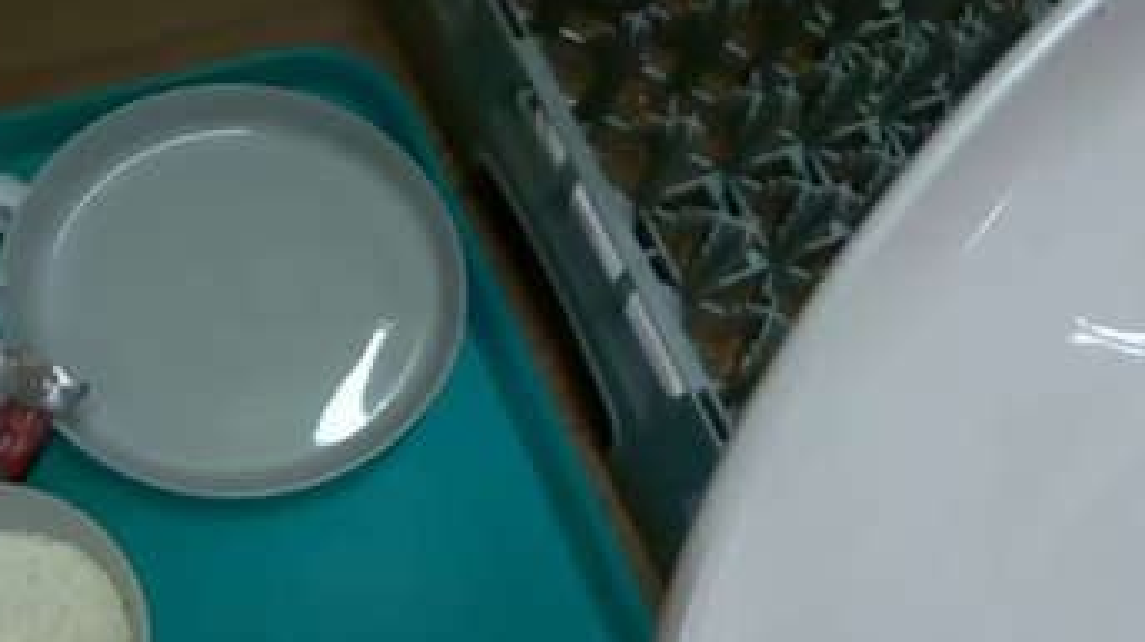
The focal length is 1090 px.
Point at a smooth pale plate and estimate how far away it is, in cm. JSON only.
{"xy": [234, 287], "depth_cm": 47.0}
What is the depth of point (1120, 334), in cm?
11.5
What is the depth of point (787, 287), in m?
0.54
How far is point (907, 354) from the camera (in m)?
0.10
